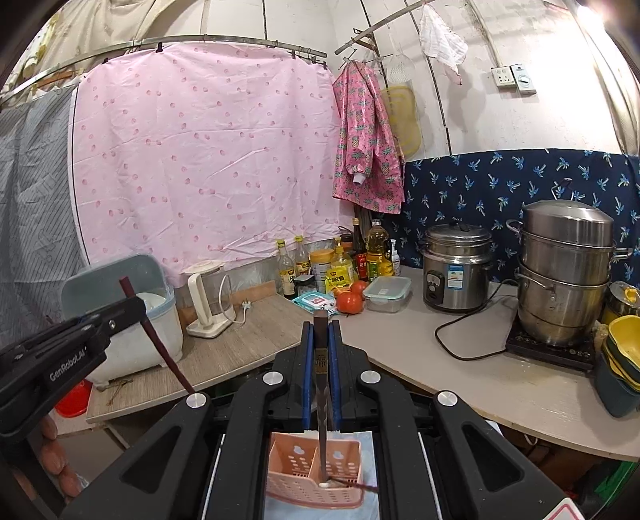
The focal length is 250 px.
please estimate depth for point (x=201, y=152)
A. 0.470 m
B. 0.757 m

B

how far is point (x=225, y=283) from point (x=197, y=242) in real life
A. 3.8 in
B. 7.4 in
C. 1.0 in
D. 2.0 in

B

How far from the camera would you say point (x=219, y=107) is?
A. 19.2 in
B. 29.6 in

B

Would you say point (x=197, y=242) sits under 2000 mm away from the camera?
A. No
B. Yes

B

